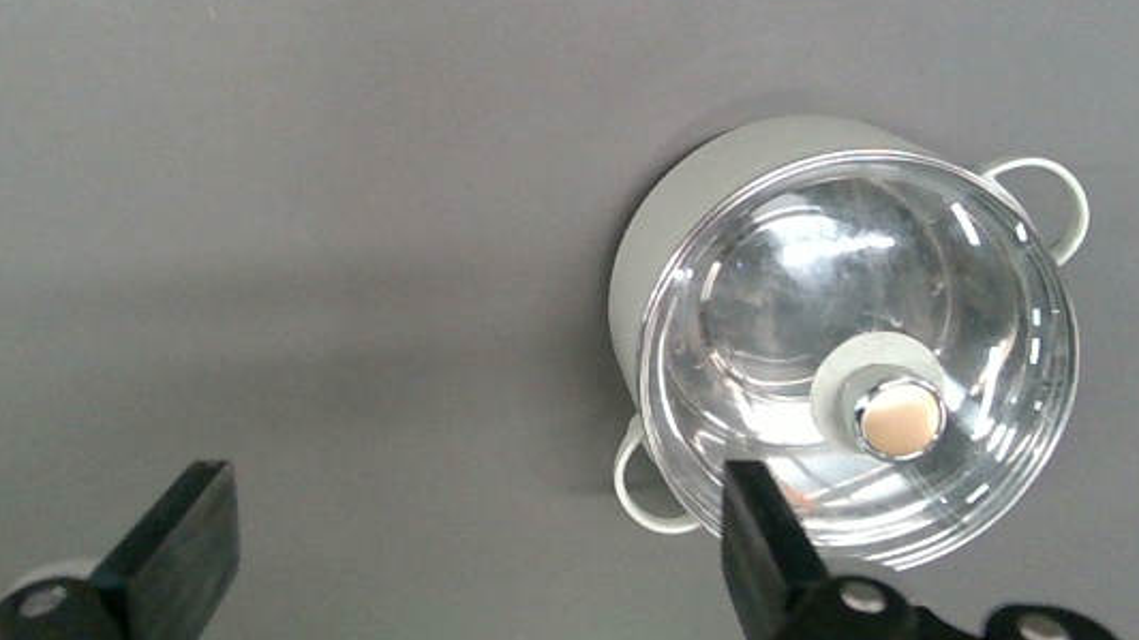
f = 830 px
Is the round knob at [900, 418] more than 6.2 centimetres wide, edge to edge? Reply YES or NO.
NO

